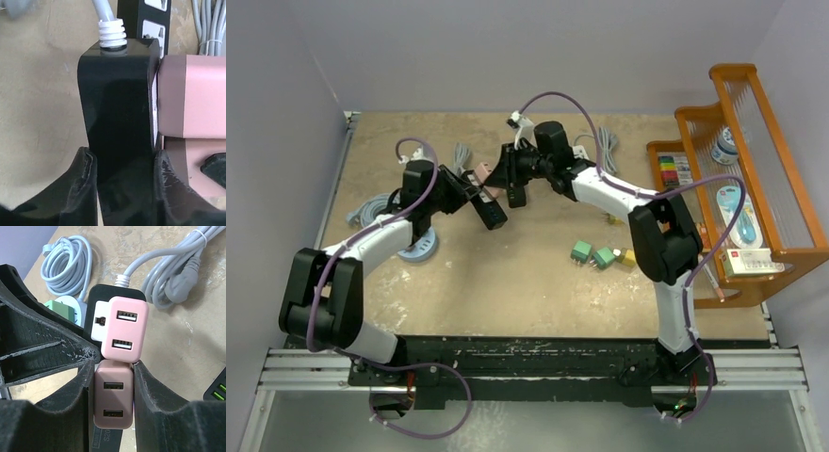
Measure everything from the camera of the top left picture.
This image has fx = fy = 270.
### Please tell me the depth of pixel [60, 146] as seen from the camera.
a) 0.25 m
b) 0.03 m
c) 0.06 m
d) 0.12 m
a

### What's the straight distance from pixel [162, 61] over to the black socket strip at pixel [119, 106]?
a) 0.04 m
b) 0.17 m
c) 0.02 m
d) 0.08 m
a

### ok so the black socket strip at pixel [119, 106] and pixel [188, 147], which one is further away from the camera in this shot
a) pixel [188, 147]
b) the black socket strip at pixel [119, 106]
a

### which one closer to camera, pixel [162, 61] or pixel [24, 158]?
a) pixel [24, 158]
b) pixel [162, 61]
b

